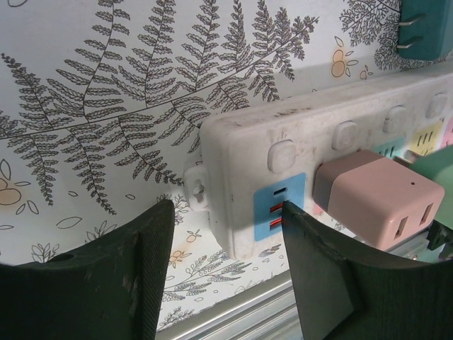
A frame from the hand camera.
which is closer to the gripper fingertips, the teal socket block at (x=427, y=20) or the power strip at (x=263, y=152)?
The power strip.
As seen in the frame, on which horizontal side of the fingertips is the green plug at (x=434, y=166)?
Right.
To bring the teal socket block at (x=427, y=20) over to the green plug at (x=434, y=166), does the robot need to move it down or up in the image?
Down.
